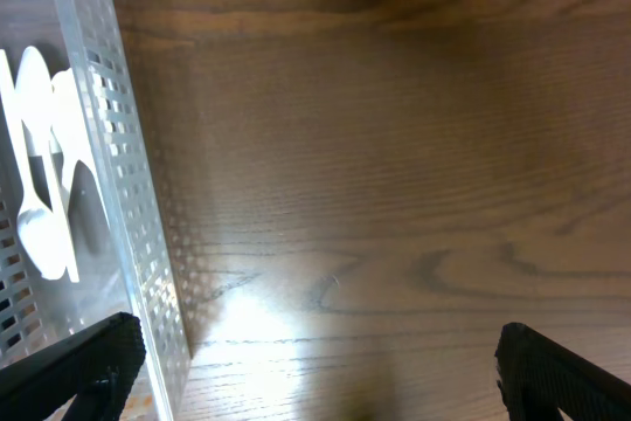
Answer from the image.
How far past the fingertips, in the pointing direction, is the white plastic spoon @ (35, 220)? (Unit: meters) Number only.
0.175
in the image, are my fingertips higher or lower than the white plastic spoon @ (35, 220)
Lower.
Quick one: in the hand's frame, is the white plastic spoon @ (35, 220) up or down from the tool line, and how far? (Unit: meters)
0.051 down
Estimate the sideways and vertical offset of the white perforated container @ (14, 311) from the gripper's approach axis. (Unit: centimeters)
22.0 left, 11.0 down
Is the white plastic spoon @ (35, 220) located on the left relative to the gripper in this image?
Yes.
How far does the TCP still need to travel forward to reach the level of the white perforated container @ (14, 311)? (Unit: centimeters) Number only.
14.4
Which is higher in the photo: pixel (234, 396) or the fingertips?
The fingertips.
